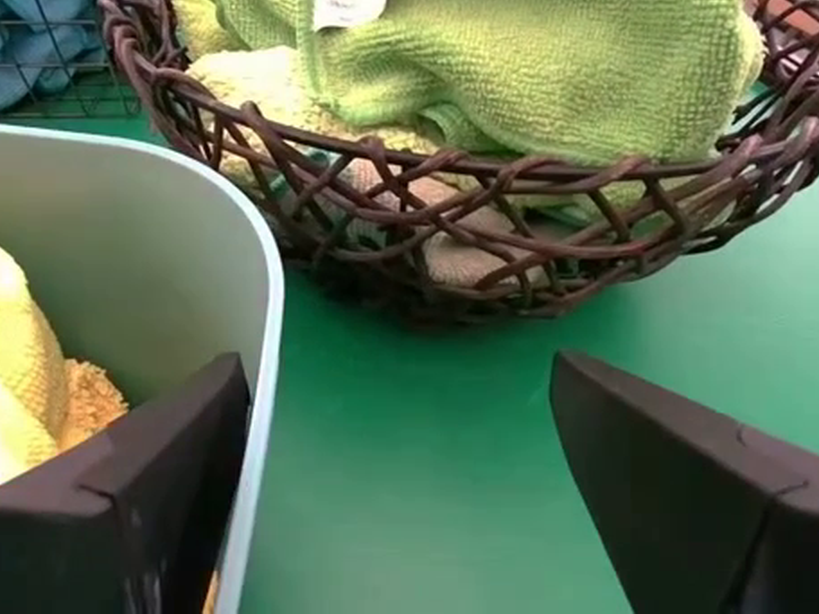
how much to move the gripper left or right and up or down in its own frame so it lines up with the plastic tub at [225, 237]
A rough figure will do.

left 4 cm; up 2 cm

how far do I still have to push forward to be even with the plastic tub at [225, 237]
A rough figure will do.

3 cm

